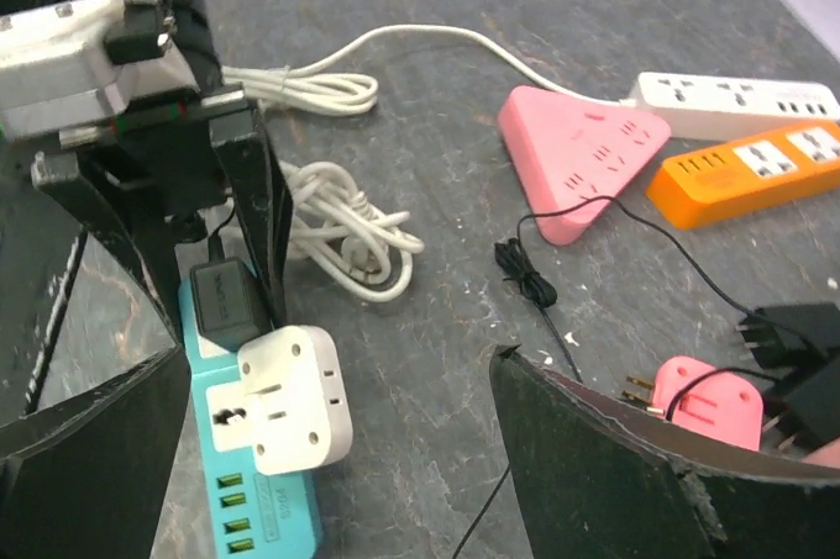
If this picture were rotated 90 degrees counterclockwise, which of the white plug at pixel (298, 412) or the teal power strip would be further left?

The white plug.

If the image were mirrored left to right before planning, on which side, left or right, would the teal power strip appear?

Right.

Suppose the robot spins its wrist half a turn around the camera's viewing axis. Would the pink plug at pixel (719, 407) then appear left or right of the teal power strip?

Left.

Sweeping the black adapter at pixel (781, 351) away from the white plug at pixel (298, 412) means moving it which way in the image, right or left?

Right.

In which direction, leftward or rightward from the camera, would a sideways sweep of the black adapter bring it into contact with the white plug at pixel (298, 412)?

Leftward.

